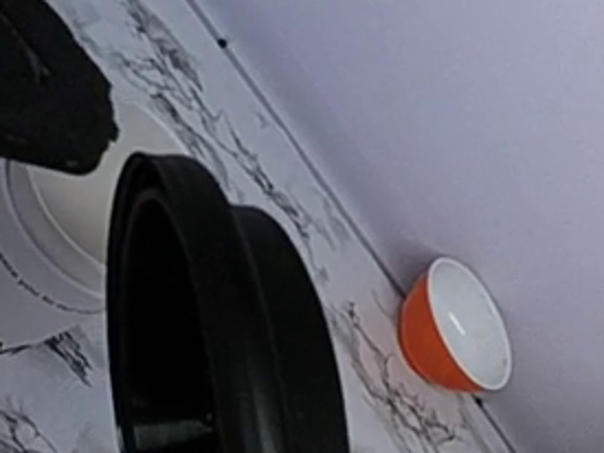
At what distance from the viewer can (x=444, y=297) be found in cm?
63.9

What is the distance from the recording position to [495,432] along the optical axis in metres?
0.67

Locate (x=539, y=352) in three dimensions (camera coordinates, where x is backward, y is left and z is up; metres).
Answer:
(-0.664, -0.215, -0.118)

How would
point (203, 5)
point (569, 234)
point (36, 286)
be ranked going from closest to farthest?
point (36, 286)
point (569, 234)
point (203, 5)

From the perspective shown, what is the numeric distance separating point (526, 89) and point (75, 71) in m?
0.53

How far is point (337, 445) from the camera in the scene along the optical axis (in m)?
0.10

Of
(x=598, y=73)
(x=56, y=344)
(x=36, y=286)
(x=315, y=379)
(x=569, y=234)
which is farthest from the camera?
(x=569, y=234)

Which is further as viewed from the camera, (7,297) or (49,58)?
(7,297)

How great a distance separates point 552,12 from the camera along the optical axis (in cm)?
55.5

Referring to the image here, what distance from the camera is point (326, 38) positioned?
0.63 meters

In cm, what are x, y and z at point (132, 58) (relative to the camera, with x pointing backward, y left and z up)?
(-53.4, 12.4, 12.2)

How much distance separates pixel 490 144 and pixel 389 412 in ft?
0.76

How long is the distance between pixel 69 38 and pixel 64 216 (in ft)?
0.51

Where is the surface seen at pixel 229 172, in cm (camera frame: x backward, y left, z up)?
(-55.7, 5.4, 4.0)

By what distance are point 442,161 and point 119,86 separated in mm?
280

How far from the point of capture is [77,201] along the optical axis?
26.4 centimetres

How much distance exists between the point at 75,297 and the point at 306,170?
15.24 inches

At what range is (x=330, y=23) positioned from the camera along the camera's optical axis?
62.7 cm

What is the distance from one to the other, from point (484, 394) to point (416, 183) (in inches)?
8.44

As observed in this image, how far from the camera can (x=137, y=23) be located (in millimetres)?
558

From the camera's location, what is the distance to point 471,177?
2.065ft

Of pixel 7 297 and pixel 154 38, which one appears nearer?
pixel 7 297

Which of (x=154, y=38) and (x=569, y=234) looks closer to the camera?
(x=154, y=38)
